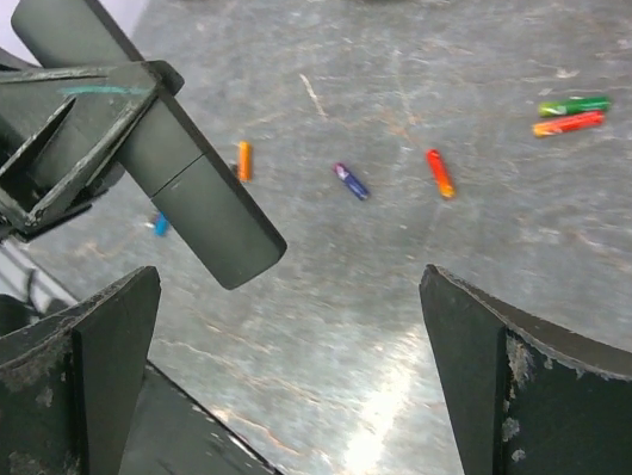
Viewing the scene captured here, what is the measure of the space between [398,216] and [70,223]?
451 millimetres

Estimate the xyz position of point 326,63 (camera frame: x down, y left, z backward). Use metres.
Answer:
(-0.176, -0.010, -0.468)

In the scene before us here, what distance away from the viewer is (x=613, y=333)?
296 mm

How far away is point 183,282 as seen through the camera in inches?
18.84

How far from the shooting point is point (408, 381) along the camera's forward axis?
0.35m

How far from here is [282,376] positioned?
1.298 ft

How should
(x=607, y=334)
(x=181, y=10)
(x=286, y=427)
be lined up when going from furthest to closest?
(x=181, y=10) → (x=286, y=427) → (x=607, y=334)

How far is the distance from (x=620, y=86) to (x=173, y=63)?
1.624 ft

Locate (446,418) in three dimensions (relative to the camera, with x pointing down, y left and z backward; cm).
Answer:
(12.4, -9.0, -32.8)

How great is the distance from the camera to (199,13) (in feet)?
1.96

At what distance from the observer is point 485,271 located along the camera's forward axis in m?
0.34

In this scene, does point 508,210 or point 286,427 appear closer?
point 508,210

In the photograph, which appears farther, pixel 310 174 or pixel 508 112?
pixel 310 174

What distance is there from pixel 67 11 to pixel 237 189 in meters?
0.10

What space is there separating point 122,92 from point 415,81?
298mm

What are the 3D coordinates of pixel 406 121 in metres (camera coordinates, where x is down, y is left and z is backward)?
(-0.101, -0.078, -0.406)

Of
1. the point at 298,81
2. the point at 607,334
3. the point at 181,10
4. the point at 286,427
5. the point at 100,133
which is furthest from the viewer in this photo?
the point at 181,10

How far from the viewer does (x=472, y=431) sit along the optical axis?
0.11 meters

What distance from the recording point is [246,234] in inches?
7.89

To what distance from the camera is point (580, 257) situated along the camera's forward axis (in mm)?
316

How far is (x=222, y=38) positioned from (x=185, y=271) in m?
0.29

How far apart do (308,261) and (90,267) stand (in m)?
0.31
